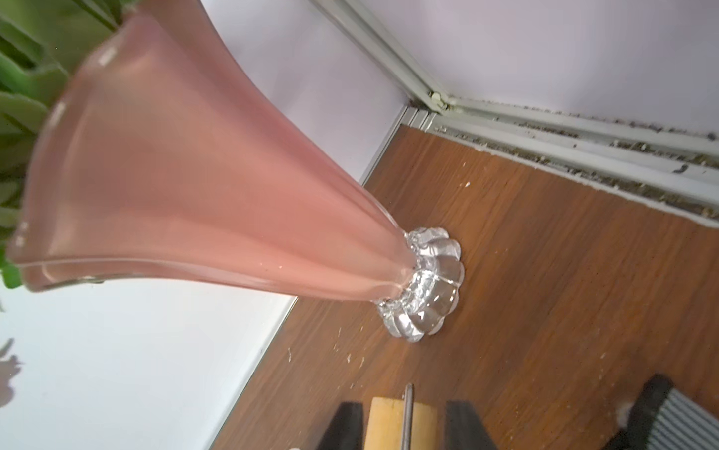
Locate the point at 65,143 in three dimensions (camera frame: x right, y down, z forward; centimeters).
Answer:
(-9.3, -2.4, 11.7)

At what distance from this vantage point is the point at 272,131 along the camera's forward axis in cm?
17.4

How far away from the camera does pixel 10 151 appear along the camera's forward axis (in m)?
0.12

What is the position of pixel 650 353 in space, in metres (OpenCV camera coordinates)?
(0.137, 0.056, 0.143)

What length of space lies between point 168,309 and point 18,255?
1.199 ft

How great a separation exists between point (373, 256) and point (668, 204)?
6.89 inches

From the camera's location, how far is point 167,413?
49.7cm

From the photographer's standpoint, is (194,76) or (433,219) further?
(433,219)

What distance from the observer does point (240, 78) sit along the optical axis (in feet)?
0.55

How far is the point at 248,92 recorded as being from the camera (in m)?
0.17

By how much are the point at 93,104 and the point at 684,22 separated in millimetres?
246

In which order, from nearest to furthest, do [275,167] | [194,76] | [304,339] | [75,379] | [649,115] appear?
1. [194,76]
2. [275,167]
3. [649,115]
4. [304,339]
5. [75,379]

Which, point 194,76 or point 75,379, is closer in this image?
point 194,76

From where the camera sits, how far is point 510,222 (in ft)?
0.77

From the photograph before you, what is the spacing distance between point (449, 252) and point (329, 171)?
4.53 inches

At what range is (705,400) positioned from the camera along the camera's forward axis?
123 millimetres

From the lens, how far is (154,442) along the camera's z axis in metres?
0.51

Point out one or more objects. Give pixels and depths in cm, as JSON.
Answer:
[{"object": "tan wooden roller", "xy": [386, 447], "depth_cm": 7.6}, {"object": "pink flower vase", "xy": [206, 188], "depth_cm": 15.1}]
